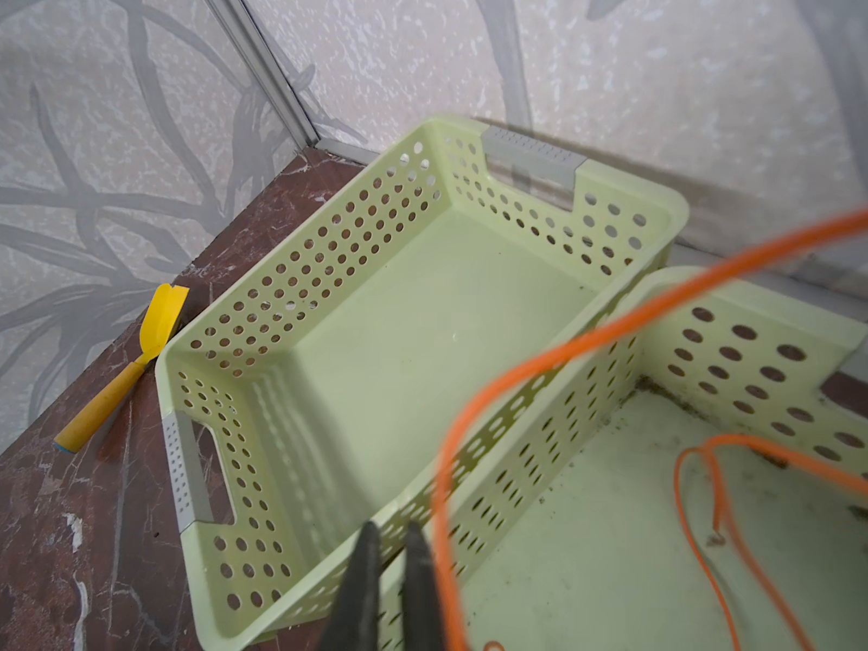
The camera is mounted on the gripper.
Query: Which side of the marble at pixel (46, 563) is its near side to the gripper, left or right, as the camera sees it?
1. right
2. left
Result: 1. right
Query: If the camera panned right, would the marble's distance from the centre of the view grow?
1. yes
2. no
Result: 1. yes
